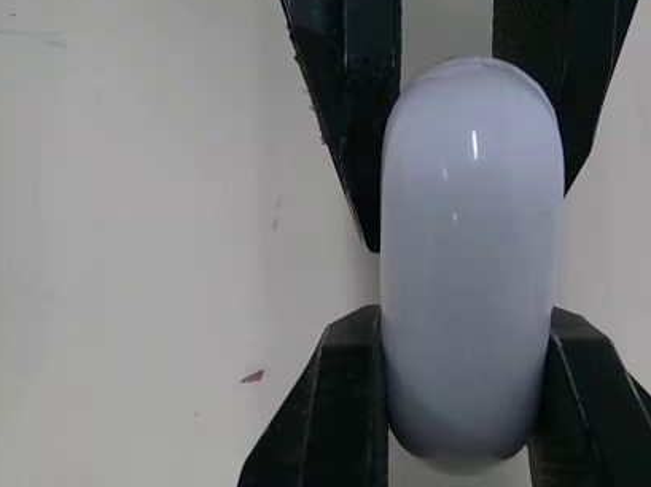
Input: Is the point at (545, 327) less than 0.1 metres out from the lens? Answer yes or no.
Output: Yes
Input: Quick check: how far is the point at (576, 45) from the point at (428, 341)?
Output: 0.045 metres
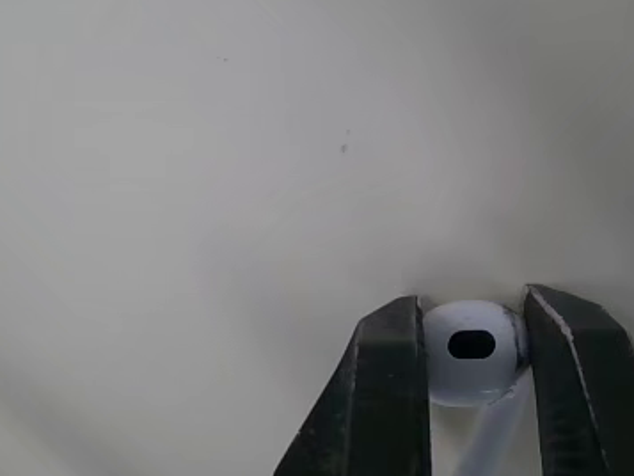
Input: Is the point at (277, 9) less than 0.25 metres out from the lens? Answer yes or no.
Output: Yes
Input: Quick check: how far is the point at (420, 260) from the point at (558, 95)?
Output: 0.033 metres
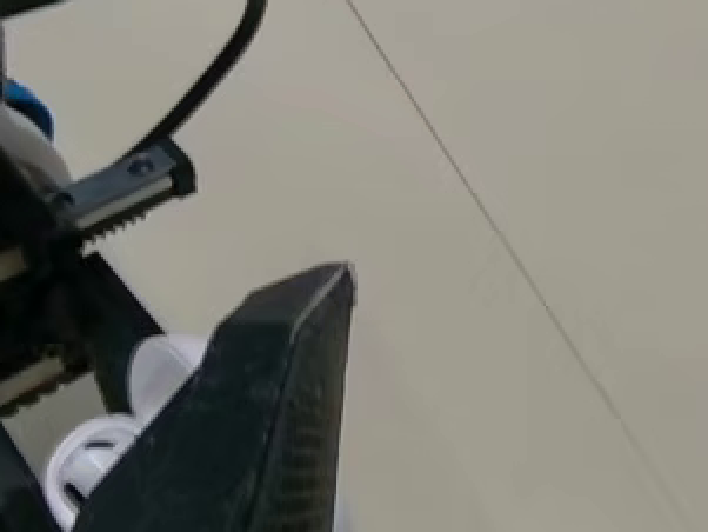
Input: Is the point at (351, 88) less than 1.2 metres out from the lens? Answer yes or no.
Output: Yes
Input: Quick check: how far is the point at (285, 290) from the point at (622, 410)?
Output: 0.288 metres
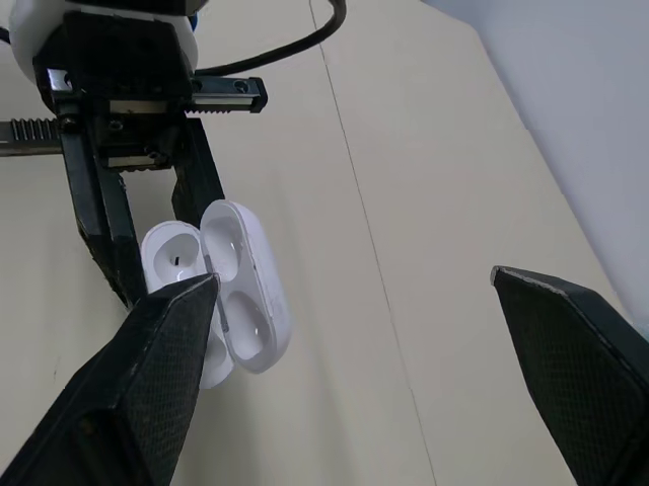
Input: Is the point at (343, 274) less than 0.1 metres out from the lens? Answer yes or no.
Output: No
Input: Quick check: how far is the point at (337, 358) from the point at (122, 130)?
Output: 0.198 metres
